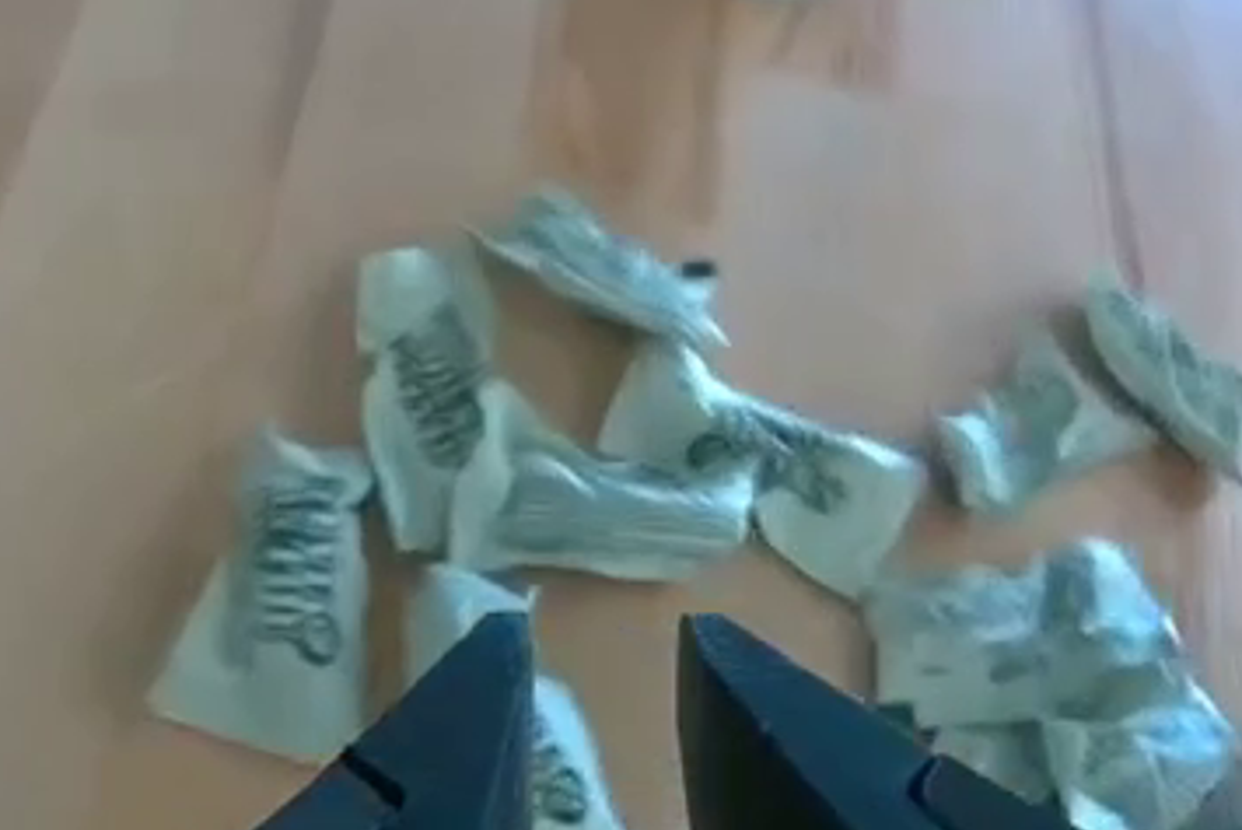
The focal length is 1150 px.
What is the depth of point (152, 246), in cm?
20.6
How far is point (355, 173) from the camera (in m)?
0.22
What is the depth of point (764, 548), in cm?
20.9
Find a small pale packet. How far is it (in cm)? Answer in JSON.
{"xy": [260, 681], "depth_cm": 17.4}
